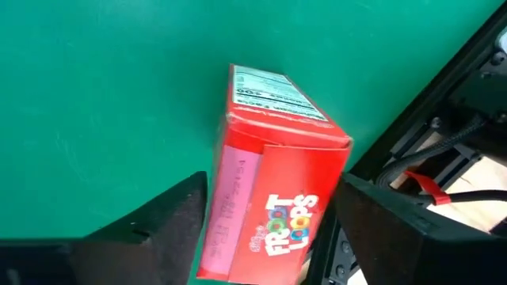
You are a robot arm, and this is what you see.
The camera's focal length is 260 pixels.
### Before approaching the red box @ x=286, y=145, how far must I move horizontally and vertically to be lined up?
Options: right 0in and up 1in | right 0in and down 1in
right 0in and up 1in

